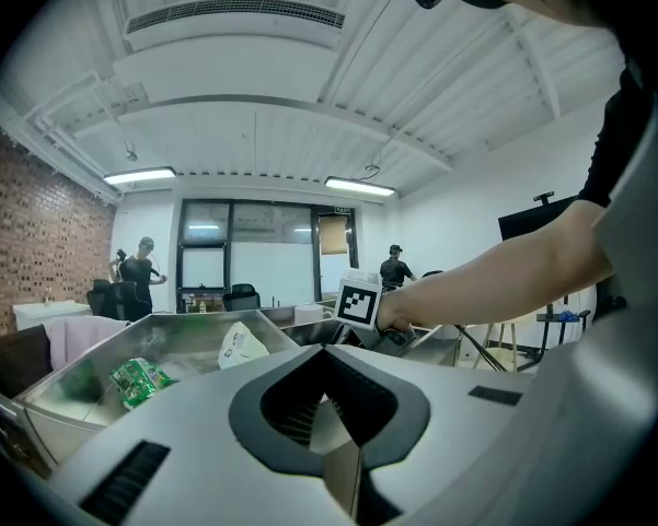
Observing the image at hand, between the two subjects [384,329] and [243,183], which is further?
[243,183]

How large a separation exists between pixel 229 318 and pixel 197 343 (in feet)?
0.417

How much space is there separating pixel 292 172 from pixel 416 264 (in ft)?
9.840

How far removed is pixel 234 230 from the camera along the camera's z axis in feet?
9.090

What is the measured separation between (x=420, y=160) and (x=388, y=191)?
2.592ft

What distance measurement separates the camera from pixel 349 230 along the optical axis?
366.4cm

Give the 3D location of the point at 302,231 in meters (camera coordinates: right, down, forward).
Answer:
(-0.531, -0.644, 3.281)

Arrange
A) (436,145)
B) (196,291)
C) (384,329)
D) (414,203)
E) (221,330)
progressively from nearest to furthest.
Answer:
(384,329) → (221,330) → (436,145) → (196,291) → (414,203)

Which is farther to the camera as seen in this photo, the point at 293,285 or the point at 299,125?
the point at 293,285

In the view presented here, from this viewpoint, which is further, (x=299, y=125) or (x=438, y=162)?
(x=438, y=162)

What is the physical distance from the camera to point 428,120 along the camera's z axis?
153.1 cm

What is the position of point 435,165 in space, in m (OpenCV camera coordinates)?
(1.900, -1.738, 2.412)

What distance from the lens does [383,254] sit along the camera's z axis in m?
3.680

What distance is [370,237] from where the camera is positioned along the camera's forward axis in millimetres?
3607

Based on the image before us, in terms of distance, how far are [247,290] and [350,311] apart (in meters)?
2.093

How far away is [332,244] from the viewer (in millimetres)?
3462

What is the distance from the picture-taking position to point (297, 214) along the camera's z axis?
3264 mm

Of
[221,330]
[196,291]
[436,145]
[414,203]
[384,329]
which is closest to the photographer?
[384,329]

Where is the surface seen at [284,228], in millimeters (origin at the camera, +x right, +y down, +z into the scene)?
(-880, -690, 3140)

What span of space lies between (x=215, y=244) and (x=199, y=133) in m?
1.783

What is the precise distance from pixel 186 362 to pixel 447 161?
3.636 meters

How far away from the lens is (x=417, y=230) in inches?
124.09

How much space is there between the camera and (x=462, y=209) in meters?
2.259
